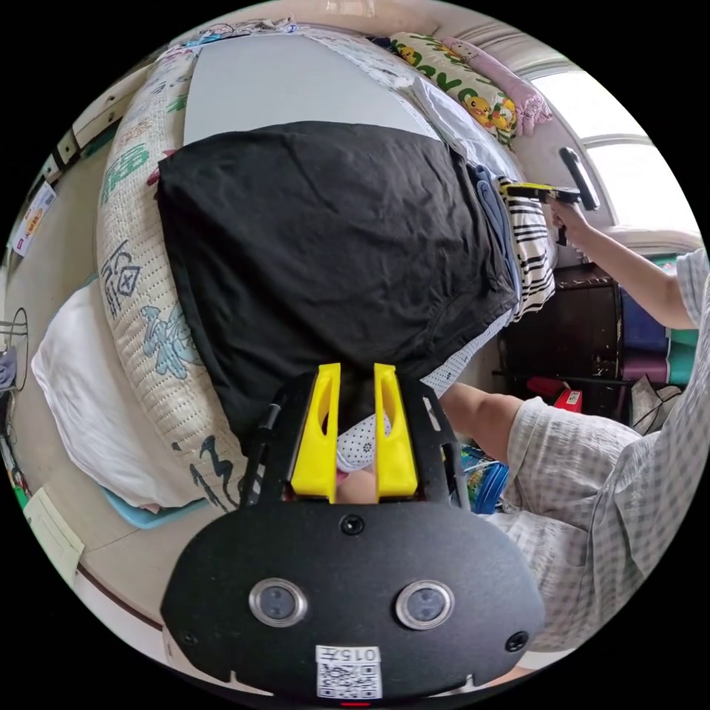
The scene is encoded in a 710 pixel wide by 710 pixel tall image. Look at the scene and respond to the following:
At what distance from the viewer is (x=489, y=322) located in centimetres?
34.4

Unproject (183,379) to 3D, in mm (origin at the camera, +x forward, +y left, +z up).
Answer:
(167, 178, -17)

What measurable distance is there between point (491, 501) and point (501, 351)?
3.790 ft

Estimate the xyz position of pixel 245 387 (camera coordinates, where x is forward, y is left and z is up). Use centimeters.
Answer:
(18.4, 10.9, -2.5)

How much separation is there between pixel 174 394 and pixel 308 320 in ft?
0.543

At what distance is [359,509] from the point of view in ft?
0.161

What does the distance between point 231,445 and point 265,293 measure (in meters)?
0.161

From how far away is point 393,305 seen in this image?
0.823ft

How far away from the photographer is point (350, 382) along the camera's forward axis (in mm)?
232

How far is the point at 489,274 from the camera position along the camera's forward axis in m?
0.348

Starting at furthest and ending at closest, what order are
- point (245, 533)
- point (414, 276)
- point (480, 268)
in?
point (480, 268) > point (414, 276) > point (245, 533)

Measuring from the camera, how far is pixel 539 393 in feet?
3.473

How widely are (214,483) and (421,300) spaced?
13.77 inches

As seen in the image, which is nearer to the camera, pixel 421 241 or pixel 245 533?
pixel 245 533

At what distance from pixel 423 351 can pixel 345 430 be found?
0.139m

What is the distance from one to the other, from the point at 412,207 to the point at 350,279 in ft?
0.590

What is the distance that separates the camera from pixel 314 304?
20.9 cm

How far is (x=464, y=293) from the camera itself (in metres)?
0.310

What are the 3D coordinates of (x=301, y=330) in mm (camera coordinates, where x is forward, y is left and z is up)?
(205, 57, 32)

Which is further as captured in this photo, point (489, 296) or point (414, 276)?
point (489, 296)

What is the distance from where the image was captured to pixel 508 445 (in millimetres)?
382

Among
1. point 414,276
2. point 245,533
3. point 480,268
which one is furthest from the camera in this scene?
point 480,268

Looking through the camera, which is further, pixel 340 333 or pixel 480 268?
pixel 480 268
